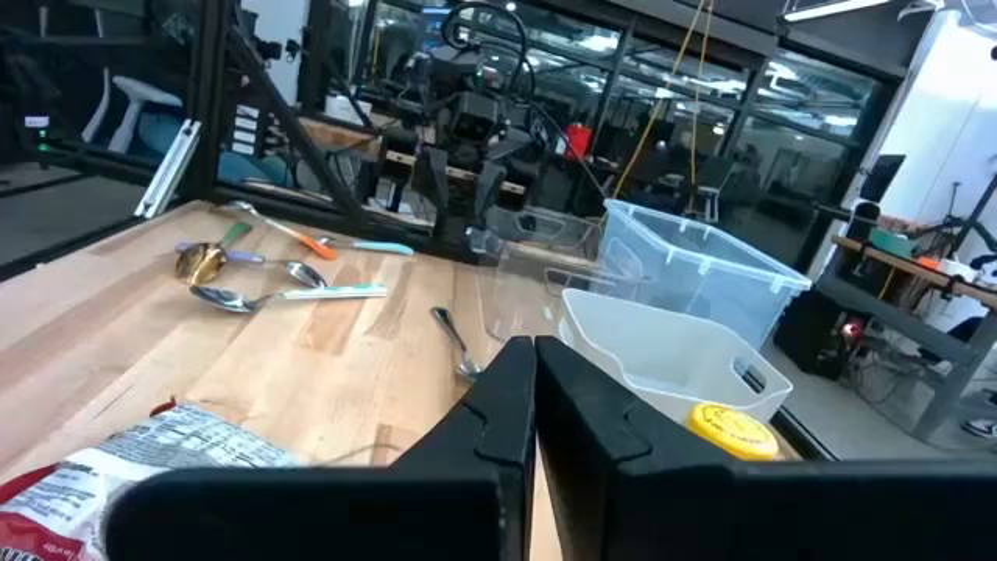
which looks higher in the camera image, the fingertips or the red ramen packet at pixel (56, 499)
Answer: The fingertips.
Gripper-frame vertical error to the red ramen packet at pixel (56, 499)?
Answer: Down: 0.113 meters.
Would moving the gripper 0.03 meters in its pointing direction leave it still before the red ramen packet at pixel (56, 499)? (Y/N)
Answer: Y.
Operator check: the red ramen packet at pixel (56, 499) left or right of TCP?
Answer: Left.
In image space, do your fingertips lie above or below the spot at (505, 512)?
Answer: Above.
